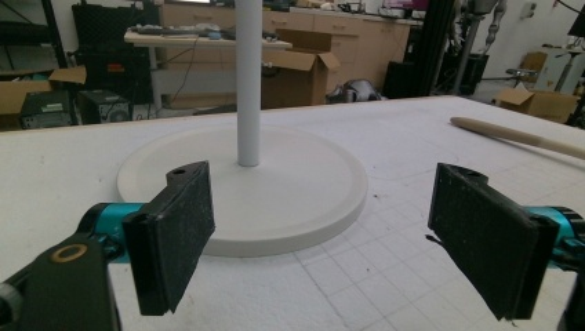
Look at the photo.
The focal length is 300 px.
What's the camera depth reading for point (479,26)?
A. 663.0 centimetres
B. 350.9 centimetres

B.

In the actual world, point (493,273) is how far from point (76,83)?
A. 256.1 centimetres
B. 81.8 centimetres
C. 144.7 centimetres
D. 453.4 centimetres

A.

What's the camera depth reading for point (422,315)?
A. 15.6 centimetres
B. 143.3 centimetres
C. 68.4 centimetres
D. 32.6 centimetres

A.

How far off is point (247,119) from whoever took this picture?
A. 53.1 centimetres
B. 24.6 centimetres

B.

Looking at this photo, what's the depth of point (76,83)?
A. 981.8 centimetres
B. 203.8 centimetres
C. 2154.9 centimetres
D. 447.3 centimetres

B.

